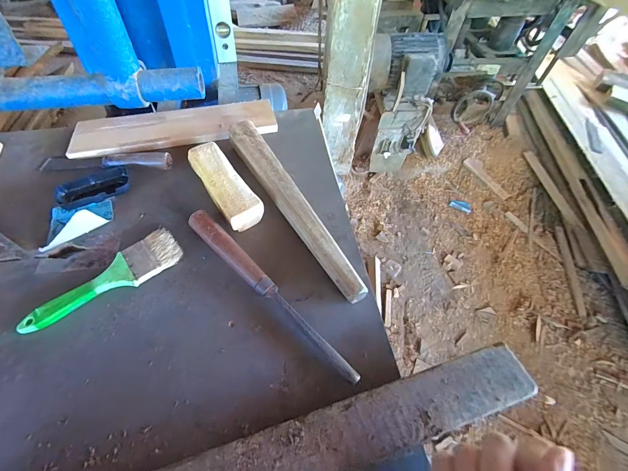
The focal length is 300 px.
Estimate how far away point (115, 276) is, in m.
0.39
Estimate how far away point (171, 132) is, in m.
0.59
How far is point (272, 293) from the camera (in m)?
0.37
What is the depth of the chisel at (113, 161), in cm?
53.4
